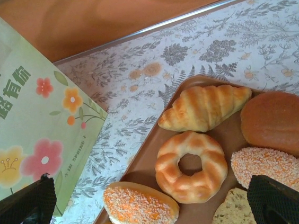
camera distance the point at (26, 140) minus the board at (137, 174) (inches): -2.6
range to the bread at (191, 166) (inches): 12.2
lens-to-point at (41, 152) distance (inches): 11.4
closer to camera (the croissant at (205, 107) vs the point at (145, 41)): croissant at (205, 107)
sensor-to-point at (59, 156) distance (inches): 12.6
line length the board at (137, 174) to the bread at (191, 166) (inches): 3.5
